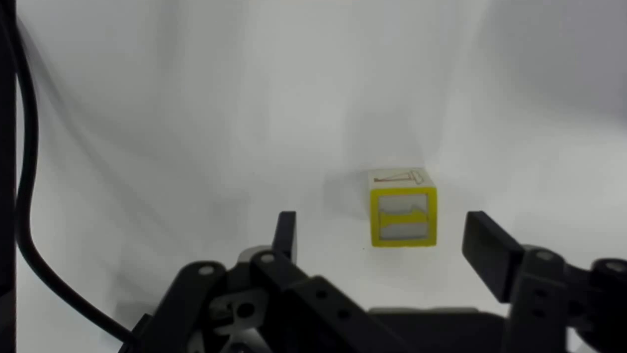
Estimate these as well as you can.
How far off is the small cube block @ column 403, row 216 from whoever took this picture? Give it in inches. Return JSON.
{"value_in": 6.6}
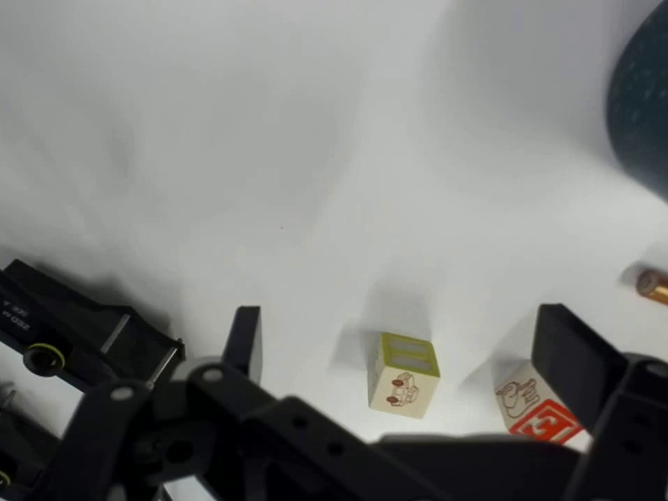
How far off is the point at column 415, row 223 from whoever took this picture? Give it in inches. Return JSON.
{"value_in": 10.1}
